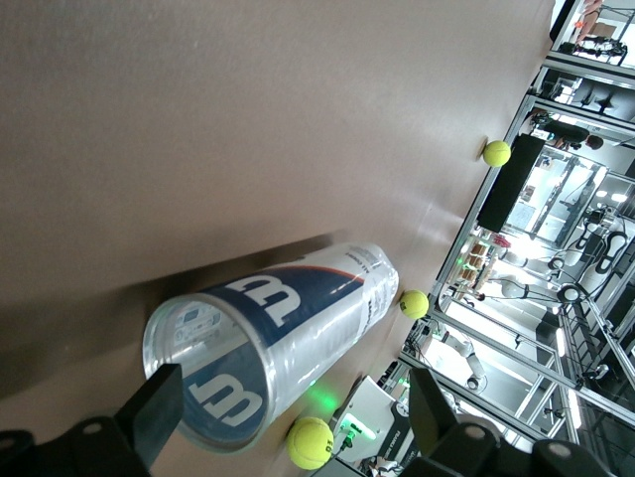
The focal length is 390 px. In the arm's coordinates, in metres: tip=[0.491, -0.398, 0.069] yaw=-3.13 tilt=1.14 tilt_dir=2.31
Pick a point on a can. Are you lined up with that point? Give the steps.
Can: at (252, 338)
Spot straight below the gripper: (276, 374)
Offset right in the picture: about 0.002 m
Offset up in the picture: about 0.015 m
Picture right, in the arm's axes = (cos(yaw), sin(yaw)) = (cos(-3.13), sin(-3.13)) = (-1.000, -0.012)
Picture up, in the arm's axes = (-sin(yaw), cos(yaw)) = (0.012, -1.000)
Move = offset right * picture right + offset up * picture up = 0.002 * (-1.000, -0.012) + 0.015 * (0.012, -1.000) = (-0.002, -0.015) m
Target = tip + move = (0.491, -0.398) + (-0.002, -0.015) = (0.489, -0.413) m
Distance to move = sqrt((-0.002)^2 + (-0.015)^2) = 0.015 m
Lined up (within 0.02 m)? 0.015 < 0.02, so yes
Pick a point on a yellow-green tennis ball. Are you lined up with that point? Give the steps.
Yellow-green tennis ball: at (310, 439)
Spot straight below the gripper: (276, 374)
Offset right in the picture: about 0.066 m
Offset up in the picture: about -0.399 m
Picture right, in the arm's axes = (cos(yaw), sin(yaw)) = (cos(-3.13), sin(-3.13)) = (-1.000, -0.012)
Picture up, in the arm's axes = (-sin(yaw), cos(yaw)) = (0.012, -1.000)
Move = offset right * picture right + offset up * picture up = 0.066 * (-1.000, -0.012) + (-0.399) * (0.012, -1.000) = (-0.071, 0.398) m
Target = tip + move = (0.491, -0.398) + (-0.071, 0.398) = (0.420, 0.000) m
Distance to move = sqrt((-0.071)^2 + 0.398^2) = 0.404 m
Lined up (within 0.02 m)? 0.404 >= 0.02, so no
